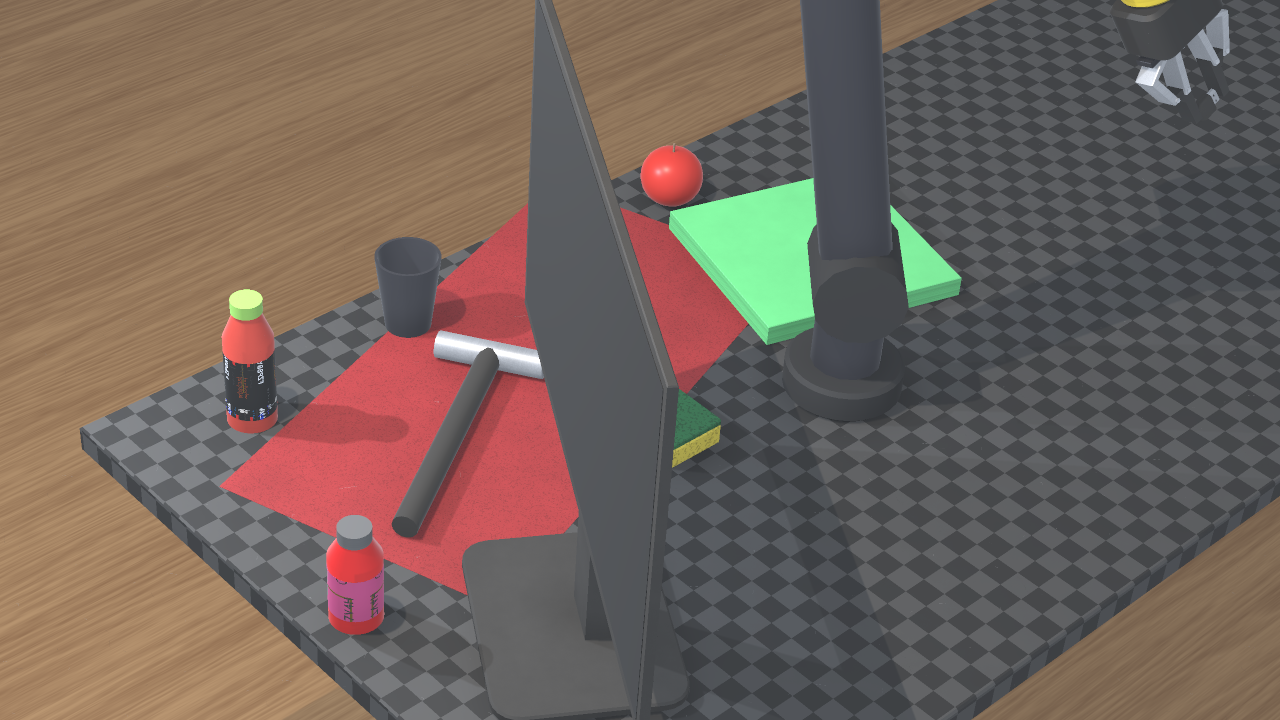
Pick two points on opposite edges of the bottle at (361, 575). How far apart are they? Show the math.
Physical size ≈ 4.7 cm
Endpoints: (327, 575), (383, 575)
Size in pixels = 383 - 327 = 56 px
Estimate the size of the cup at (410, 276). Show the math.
Physical size ≈ 9.8 cm
Endpoints: (404, 237), (420, 335)
Size in pixels = sqrt((420 - 404)^2 + (335 - 237)^2) = 99 px
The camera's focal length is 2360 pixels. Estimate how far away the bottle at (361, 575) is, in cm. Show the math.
Depth = focal length * physical size / size in pixels = 2360 * 4.7 / 56 = 198.1 cm
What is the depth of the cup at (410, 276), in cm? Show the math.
Depth = focal length * physical size / size in pixels = 2360 * 9.8 / 99 = 233.6 cm
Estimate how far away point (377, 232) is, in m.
3.57
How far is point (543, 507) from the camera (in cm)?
216.1
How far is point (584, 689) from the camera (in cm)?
197.0
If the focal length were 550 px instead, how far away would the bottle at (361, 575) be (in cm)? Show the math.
Depth = focal length * physical size / size in pixels = 550 * 4.7 / 56 = 46.2 cm
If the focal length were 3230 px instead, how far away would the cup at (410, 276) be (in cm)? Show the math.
Depth = focal length * physical size / size in pixels = 3230 * 9.8 / 99 = 319.7 cm
